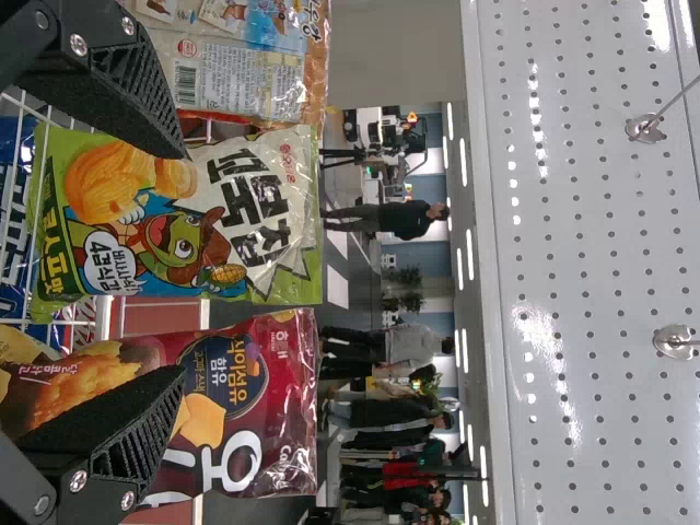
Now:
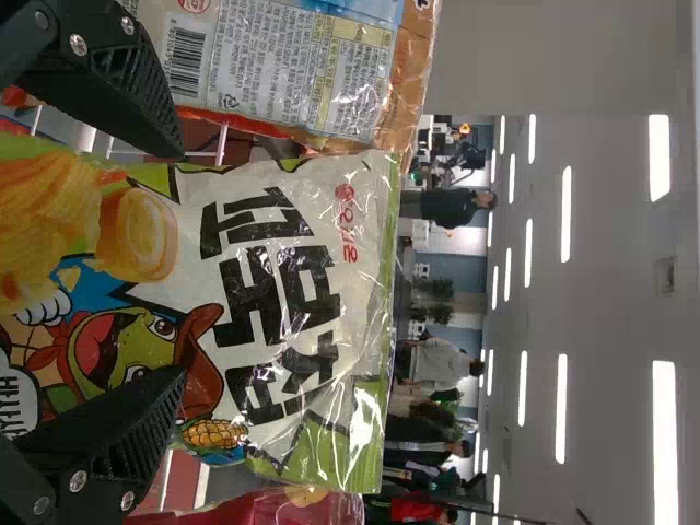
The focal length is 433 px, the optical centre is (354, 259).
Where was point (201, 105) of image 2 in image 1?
[197, 108]
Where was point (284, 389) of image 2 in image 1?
[263, 248]
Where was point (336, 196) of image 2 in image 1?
[280, 150]
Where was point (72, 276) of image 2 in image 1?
[144, 198]
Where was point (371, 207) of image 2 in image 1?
[300, 154]
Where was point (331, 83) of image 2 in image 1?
[270, 89]
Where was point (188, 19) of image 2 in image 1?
[185, 60]
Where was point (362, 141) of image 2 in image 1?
[293, 121]
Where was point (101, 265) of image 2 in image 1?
[158, 192]
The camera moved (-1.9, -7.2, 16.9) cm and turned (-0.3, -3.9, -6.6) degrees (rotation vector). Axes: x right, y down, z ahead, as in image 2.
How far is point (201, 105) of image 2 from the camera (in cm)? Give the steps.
In image 1: (197, 108)
Lens distortion: small
Without the rotation = (197, 108) rotated by (0.3, 3.9, 6.6) degrees = (247, 94)
Shift in x = 247 - 201 = 46 px
Pixels from centre = 247 - 354 = -107 px
Depth = (focal length * move right - pixels from centre * move ahead) / shift = (433 * (-1.9) - (-107) * 16.9) / 46 = (-822.7 - (-1808.3)) / 46 = 985.6 / 46 = 21.4 cm
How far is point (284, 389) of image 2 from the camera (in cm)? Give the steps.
In image 1: (263, 248)
Lens distortion: small
Without the rotation = (263, 248) rotated by (0.3, 3.9, 6.6) degrees = (295, 237)
Shift in y = 237 - 389 = -152 px
Pixels from centre = 237 - 259 = -22 px
Depth = (focal length * move down - pixels from centre * move ahead) / shift = (433 * (-7.2) - (-22) * 16.9) / (-152) = (-3117.6 - (-371.8)) / (-152) = -2745.8 / (-152) = 18.1 cm
